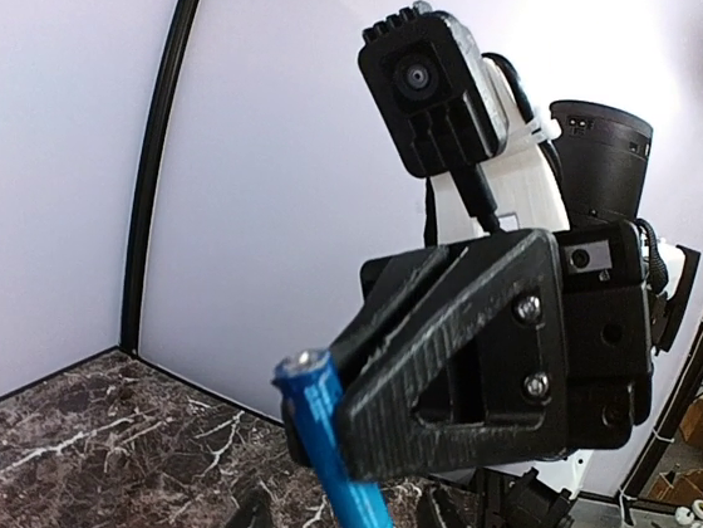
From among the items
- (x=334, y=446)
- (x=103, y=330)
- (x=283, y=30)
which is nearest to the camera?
(x=334, y=446)

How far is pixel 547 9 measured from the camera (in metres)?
0.540

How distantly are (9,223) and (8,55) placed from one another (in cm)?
24.1

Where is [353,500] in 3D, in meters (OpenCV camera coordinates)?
(0.001, 0.043, 0.071)

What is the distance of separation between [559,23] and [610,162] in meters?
0.526

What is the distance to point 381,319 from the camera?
0.333 feet

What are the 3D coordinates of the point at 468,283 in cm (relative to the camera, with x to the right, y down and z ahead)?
(2.7, 0.4, 9.5)

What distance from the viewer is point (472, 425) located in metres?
0.091

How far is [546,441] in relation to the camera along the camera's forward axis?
10.3cm

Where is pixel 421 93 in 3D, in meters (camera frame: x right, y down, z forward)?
(0.022, -0.052, 0.125)

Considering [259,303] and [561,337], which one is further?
[259,303]

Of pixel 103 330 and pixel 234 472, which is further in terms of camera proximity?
pixel 103 330

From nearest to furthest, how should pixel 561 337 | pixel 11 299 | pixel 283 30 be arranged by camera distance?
pixel 561 337, pixel 11 299, pixel 283 30

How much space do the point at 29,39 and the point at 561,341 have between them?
2.232 ft

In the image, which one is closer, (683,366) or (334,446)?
(334,446)

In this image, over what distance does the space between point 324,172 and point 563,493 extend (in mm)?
564

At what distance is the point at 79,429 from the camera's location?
1.639 ft

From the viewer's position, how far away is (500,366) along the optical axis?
11.0cm

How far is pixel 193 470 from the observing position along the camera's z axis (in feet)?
1.666

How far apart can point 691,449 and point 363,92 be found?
3.328 metres

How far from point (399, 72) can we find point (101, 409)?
0.655 meters

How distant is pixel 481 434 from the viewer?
9.0 centimetres

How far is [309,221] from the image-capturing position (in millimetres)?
699
